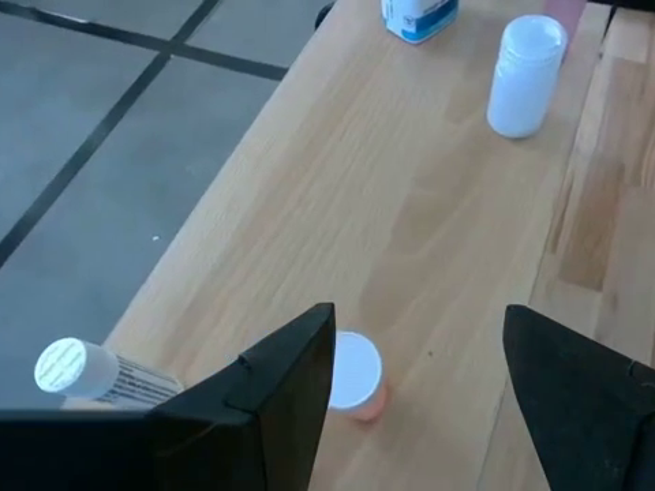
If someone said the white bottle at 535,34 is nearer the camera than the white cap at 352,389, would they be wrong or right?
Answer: Wrong
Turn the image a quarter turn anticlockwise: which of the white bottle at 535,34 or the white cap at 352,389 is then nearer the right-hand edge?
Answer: The white cap
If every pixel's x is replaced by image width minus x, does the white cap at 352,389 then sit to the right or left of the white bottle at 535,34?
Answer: Right
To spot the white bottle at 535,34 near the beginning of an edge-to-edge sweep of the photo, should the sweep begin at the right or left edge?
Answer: Right
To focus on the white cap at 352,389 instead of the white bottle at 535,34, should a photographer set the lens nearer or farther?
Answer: Nearer
